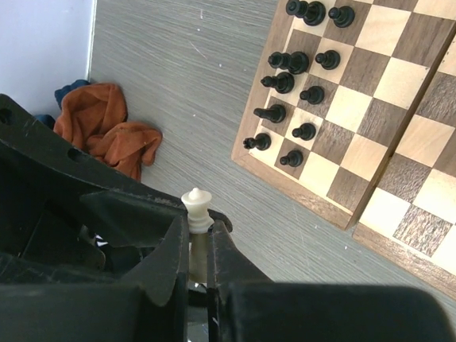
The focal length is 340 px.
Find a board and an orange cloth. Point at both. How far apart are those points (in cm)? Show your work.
Board: pixel (392, 44), depth: about 25.0 cm
Orange cloth: pixel (121, 141), depth: about 48.2 cm
Difference in the image plane: about 25.9 cm
Depth difference = 48.2 - 25.0 = 23.2 cm
Straight-line distance = sqrt(difference in the image plane^2 + depth difference^2) = sqrt(25.9^2 + 23.2^2) = 34.8 cm
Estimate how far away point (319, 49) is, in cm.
28.8
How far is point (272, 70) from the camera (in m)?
0.323
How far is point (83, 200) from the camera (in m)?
0.160
